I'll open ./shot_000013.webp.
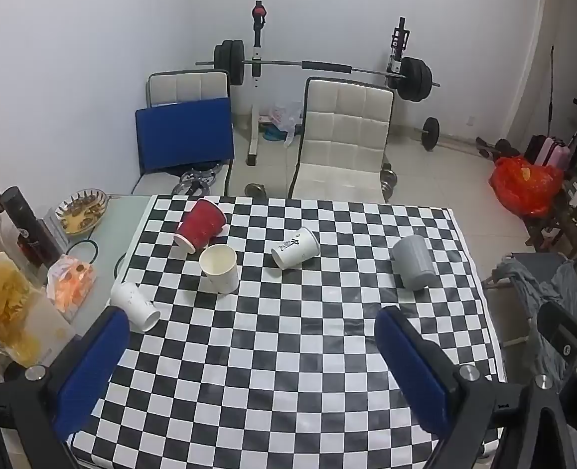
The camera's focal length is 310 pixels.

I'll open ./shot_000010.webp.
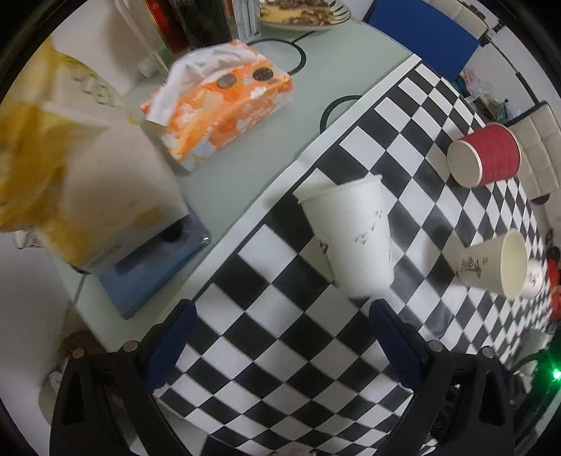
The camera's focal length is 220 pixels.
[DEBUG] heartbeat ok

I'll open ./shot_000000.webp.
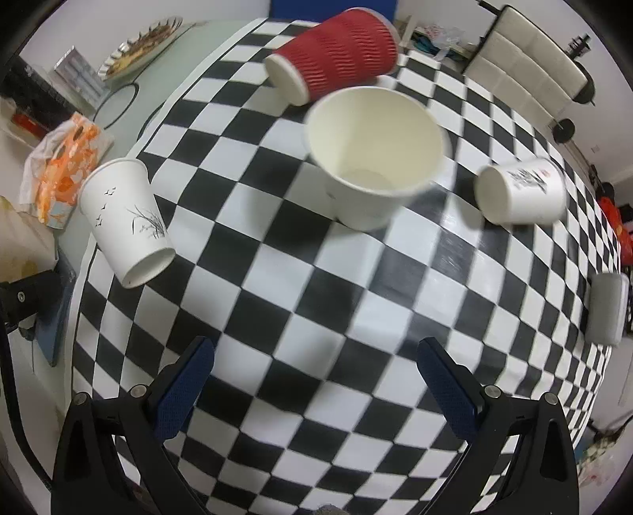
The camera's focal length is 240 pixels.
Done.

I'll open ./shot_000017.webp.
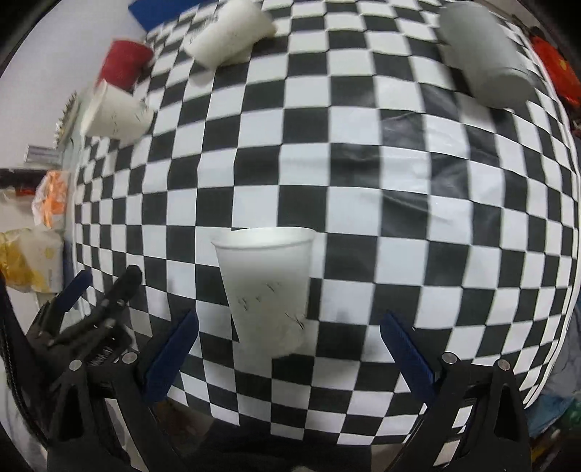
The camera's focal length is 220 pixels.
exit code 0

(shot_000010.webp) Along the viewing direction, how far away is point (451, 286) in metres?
Approximately 0.188 m.
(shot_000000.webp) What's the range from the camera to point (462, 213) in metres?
Looks like 0.198 m.
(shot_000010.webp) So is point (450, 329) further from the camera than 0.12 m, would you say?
yes
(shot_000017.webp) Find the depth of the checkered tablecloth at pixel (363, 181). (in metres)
Roughly 0.186 m from the viewpoint.
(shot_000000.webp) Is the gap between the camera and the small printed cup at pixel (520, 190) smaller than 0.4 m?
yes
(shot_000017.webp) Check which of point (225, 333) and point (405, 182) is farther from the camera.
Farther: point (225, 333)
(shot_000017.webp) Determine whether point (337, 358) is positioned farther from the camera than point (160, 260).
no
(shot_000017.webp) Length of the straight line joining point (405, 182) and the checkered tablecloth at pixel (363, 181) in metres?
Straight line: 0.039 m.
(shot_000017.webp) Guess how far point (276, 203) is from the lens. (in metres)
0.205 m from the camera.
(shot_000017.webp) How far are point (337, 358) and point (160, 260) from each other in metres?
Estimated: 0.234 m.
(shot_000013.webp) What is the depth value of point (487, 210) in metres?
2.459 m, roughly.
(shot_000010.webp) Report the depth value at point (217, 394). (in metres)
It's about 0.183 m away.
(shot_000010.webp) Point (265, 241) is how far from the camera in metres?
The depth is 0.192 m.
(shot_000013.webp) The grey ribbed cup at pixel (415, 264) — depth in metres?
About 0.694 m from the camera.
